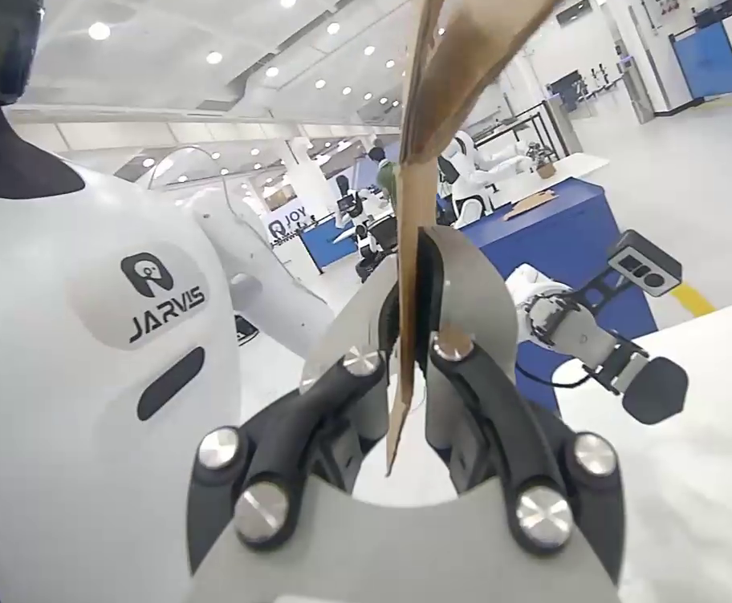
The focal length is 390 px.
Checking: how far is the carton seen at (409,297) from my camera right now, in millimetres? Number only.

109

Need the farther of the spot at (730,157) and the spot at (301,155) from the camera.

spot at (301,155)

In this image, which is closer: the spot at (713,539) or the spot at (132,423)?

spot at (132,423)

Estimate how far from the lens the spot at (132,490) is. (in millimetres) Number only.

253

From this vantage point, how far off is the spot at (217,459), in millimetres? Number only.

75

